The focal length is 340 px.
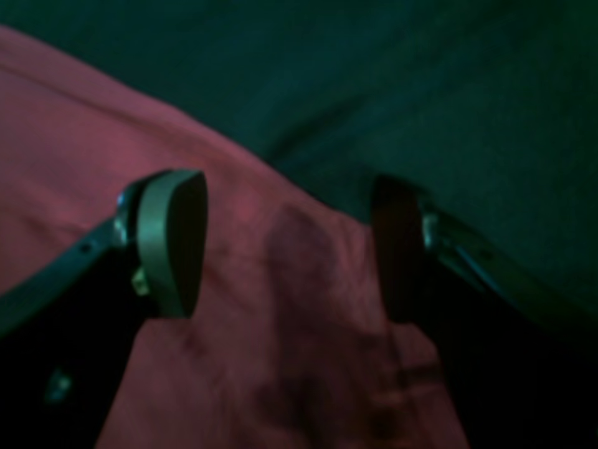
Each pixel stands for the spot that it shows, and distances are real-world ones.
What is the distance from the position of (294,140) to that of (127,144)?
0.312 feet

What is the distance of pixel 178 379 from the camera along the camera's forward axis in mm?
174

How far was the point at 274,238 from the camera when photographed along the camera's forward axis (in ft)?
0.546

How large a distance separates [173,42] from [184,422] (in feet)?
0.700

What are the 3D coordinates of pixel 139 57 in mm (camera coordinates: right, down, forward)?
(-101, -105, 210)

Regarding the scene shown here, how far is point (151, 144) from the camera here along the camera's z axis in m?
0.182

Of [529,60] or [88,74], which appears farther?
[88,74]

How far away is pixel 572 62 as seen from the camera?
134 mm

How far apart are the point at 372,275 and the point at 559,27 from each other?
0.403 ft

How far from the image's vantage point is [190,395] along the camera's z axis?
0.171 meters

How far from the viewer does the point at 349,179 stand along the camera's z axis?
15.8cm

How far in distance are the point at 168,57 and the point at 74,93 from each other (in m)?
0.062

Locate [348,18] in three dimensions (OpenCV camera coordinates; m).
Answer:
(0.024, -0.100, 0.167)

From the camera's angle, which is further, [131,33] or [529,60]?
[131,33]

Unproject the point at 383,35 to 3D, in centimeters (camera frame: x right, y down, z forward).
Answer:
(3.9, -8.8, 16.0)

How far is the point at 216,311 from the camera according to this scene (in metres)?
0.172

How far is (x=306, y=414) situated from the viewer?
0.494 ft

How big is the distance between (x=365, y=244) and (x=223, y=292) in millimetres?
75

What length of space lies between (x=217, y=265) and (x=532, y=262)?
13.7 cm

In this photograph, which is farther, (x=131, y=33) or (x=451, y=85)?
(x=131, y=33)

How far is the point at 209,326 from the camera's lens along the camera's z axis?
17.3 cm
